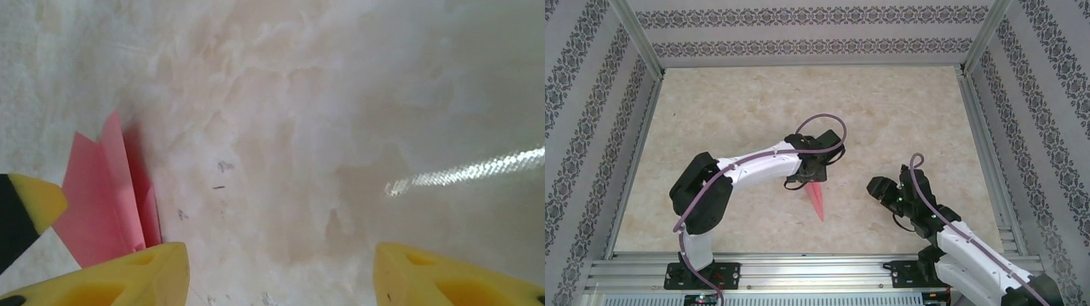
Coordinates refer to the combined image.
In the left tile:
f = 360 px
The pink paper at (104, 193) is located 8.1 inches from the end effector's fingertips.
